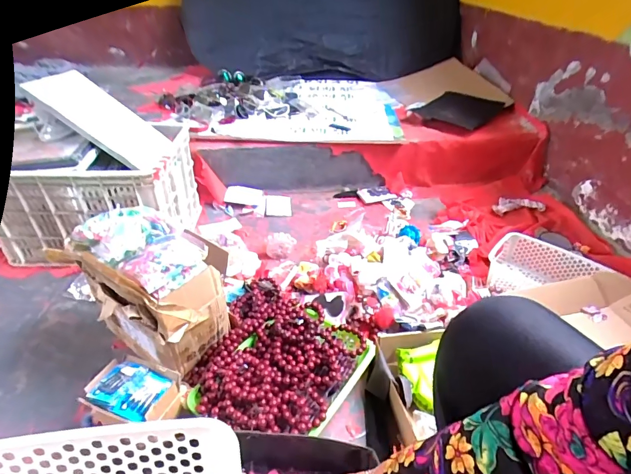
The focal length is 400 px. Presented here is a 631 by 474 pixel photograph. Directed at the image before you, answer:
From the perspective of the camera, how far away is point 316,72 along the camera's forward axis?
236.7 centimetres

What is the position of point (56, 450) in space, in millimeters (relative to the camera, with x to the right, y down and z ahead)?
(-196, 161, 302)

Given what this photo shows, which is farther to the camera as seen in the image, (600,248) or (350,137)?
(350,137)

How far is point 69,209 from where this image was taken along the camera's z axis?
3.583ft

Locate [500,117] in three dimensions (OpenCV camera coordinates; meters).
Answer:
(0.765, -0.494, 1.650)

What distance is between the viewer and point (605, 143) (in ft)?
4.216

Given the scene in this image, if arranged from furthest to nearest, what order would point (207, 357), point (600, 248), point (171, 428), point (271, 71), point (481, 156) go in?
point (271, 71)
point (481, 156)
point (600, 248)
point (207, 357)
point (171, 428)

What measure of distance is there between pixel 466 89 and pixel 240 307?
1.497 metres

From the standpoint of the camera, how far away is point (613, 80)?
4.093 feet

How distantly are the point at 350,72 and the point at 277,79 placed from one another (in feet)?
2.058

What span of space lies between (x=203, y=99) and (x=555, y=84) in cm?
151.8

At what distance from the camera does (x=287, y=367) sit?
29.15 inches

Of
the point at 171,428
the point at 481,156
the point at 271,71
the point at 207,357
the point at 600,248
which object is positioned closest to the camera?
the point at 171,428

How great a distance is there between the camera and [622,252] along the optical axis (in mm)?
1248

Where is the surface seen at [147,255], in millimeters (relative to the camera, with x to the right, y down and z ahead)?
(-305, 33, 722)

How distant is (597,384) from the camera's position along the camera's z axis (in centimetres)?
25.2

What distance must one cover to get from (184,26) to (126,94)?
0.648 m

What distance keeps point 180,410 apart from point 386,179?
1.123 metres

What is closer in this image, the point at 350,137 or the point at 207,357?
the point at 207,357

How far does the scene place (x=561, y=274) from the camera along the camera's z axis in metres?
1.122

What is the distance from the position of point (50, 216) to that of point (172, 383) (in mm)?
683

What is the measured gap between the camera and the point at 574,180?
1.468 m

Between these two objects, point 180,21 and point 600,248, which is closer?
point 600,248
